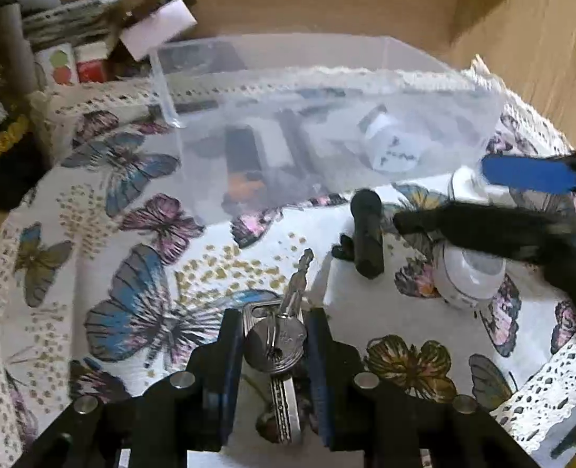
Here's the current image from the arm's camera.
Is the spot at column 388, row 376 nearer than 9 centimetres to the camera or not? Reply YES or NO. NO
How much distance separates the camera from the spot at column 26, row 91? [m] 0.186 metres
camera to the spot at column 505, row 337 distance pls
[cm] 15.0 centimetres
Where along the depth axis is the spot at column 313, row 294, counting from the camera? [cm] 16.4 centimetres
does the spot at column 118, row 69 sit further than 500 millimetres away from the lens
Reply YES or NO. NO
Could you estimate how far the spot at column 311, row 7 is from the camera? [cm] 35.0 centimetres
